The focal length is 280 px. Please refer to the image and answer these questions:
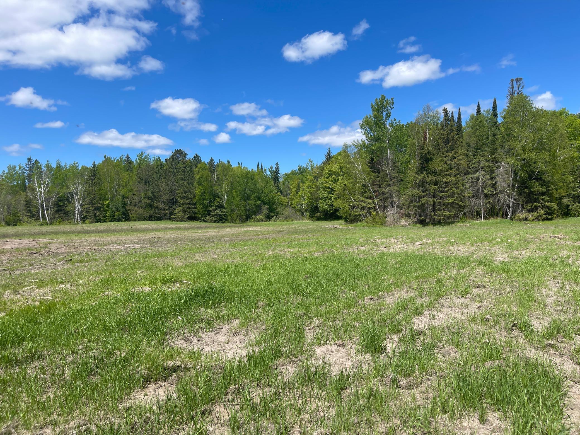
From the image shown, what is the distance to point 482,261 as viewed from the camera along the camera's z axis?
1084cm

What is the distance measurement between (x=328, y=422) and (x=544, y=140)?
54.2 m

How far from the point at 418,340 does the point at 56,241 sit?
32057mm

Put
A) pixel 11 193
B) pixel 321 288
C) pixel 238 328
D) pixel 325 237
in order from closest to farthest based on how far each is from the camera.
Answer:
1. pixel 238 328
2. pixel 321 288
3. pixel 325 237
4. pixel 11 193

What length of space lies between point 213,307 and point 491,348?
5692 millimetres

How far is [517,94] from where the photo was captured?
44125 mm

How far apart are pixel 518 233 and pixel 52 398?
24.3 metres

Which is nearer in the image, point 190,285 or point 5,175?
point 190,285

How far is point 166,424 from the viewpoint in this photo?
305 cm

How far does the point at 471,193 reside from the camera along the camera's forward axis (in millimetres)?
44406

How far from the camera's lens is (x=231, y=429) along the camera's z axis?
9.75ft

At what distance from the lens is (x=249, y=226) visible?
60406 mm

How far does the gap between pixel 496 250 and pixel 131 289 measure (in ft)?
50.4

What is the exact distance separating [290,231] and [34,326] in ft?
110

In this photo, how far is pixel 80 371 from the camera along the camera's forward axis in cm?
405

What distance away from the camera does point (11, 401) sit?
3453mm

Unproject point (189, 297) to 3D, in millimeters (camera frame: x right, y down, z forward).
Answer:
(-2596, 2076, 7348)

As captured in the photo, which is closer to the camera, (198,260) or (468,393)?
(468,393)

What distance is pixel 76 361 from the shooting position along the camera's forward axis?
4348 millimetres

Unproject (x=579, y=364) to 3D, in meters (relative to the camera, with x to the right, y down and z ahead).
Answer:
(4.11, 2.08, 4.02)

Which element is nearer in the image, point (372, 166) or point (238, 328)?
point (238, 328)

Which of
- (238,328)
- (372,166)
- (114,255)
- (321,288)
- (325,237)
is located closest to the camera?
(238,328)

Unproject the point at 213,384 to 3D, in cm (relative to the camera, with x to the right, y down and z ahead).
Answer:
(-101, 222, 377)
